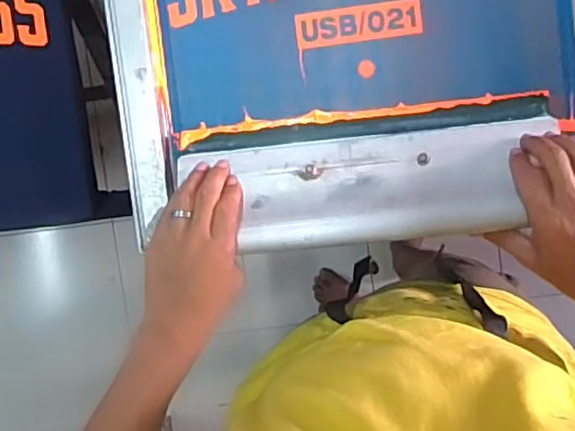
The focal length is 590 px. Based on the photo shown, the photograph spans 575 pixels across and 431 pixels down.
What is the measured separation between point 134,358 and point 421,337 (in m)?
0.232

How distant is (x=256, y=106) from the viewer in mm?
573

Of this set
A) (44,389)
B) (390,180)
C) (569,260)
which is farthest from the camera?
(44,389)

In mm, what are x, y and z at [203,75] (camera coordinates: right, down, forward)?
(-81, -136, 577)

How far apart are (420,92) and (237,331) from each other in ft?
2.995

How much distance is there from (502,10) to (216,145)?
0.972ft

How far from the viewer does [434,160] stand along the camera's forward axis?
527 millimetres

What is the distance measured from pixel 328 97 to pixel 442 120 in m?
0.109

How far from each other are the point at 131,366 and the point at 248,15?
1.102ft

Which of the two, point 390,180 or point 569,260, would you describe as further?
point 390,180

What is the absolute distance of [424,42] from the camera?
0.555m

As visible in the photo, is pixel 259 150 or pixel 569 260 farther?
pixel 259 150

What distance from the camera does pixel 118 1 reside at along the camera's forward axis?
0.551 meters

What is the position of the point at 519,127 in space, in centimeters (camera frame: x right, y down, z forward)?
(20.8, -7.8, 52.4)

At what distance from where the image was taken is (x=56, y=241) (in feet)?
5.419

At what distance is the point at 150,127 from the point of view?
1.831ft

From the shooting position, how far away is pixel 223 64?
1.888ft

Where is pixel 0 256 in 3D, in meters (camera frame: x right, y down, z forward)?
(-0.725, 0.105, 1.525)

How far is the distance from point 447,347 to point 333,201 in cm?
16.7

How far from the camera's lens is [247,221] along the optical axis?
0.525 meters

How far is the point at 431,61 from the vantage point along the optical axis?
1.823 ft

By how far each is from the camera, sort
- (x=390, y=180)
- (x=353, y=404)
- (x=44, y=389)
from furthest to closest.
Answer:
(x=44, y=389) → (x=390, y=180) → (x=353, y=404)
